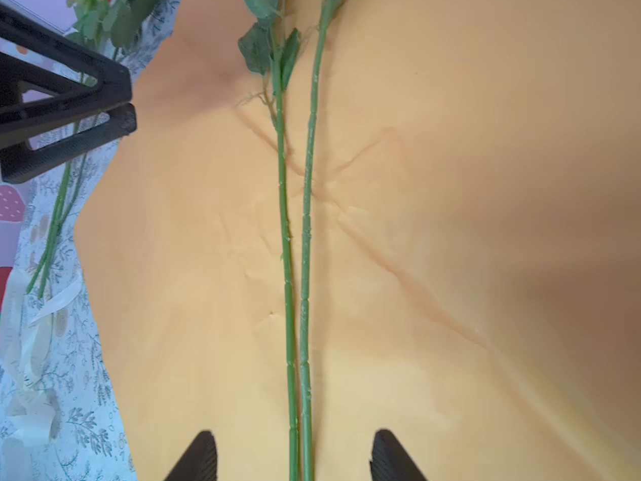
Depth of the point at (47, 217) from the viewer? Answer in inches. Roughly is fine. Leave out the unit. 20
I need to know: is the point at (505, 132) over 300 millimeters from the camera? no
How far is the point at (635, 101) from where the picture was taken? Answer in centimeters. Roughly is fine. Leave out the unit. 16
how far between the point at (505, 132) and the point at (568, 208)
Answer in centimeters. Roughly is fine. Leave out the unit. 5
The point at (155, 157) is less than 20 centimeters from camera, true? no
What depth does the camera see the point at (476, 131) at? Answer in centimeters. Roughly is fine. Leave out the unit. 19
